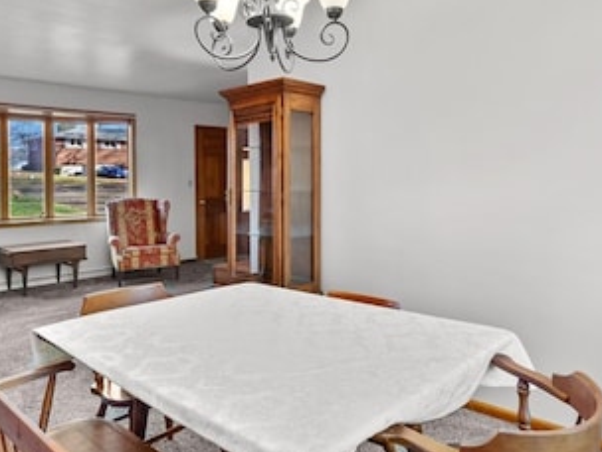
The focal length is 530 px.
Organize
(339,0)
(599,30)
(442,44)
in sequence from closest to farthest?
(339,0) < (599,30) < (442,44)

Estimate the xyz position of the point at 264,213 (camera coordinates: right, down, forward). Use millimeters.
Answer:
(-238, -104, 3730)

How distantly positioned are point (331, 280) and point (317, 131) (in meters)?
1.02

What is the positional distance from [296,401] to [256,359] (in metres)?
0.31

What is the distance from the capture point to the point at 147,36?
14.6ft

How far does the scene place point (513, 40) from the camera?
2524 mm

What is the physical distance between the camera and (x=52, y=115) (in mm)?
6583

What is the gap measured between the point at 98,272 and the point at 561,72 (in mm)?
6225

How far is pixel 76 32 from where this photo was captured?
4.33m

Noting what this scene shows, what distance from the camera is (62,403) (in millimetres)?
3122

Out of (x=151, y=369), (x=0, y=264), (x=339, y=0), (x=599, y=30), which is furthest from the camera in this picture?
(x=0, y=264)

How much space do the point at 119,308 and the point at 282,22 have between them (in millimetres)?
1351

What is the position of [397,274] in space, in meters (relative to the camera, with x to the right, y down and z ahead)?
(0.60, 0.28, 3.18)

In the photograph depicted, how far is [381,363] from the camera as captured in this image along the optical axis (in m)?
1.50

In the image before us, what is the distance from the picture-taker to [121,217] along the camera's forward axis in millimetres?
6522

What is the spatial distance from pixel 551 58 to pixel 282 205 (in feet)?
6.12

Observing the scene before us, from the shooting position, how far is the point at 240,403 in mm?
1289

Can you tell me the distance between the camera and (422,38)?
2915 mm

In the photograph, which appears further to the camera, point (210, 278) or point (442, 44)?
point (210, 278)

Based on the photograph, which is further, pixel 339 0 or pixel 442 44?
pixel 442 44

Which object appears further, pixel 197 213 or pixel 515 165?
pixel 197 213

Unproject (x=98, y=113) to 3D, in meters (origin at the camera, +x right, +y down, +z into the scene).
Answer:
(-2.55, -1.46, 6.85)

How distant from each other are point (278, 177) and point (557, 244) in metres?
1.80
